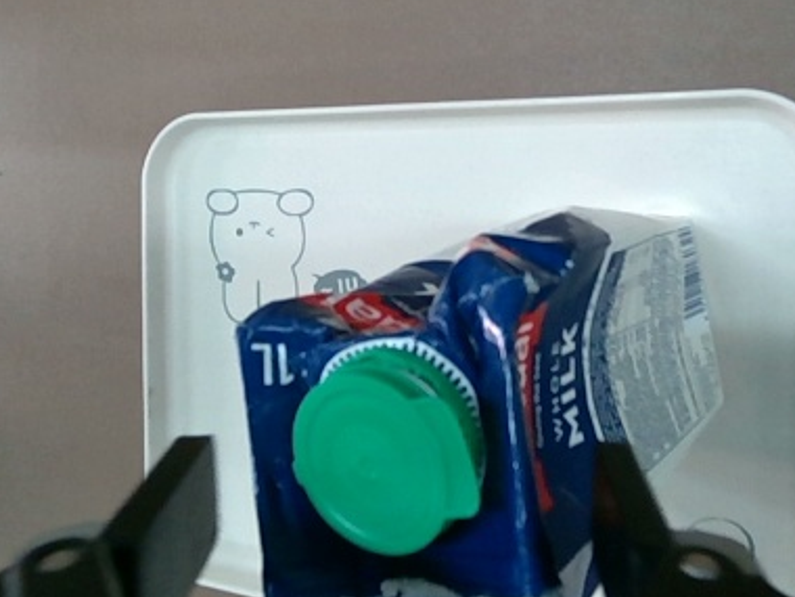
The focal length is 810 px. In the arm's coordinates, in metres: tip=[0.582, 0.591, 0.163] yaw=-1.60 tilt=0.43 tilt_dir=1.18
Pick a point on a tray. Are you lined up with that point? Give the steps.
Tray: at (358, 191)
Spot straight below the gripper: (410, 474)
Gap right in the picture ~ -0.104 m
Gap up in the picture ~ 0.061 m
Picture right, in the arm's axes = (cos(yaw), sin(yaw)) = (cos(-1.60), sin(-1.60)) = (-0.029, -1.000)
Picture up, in the arm's axes = (-sin(yaw), cos(yaw)) = (1.000, -0.029)
Move = gap right * picture right + gap up * picture up = -0.104 * (-0.029, -1.000) + 0.061 * (1.000, -0.029) = (0.064, 0.102) m
Target = tip + move = (0.582, 0.591) + (0.064, 0.102) = (0.646, 0.693) m
Length of the move = sqrt(0.064**2 + 0.102**2) = 0.120 m
Lined up (within 0.02 m)? 0.120 >= 0.02, so no
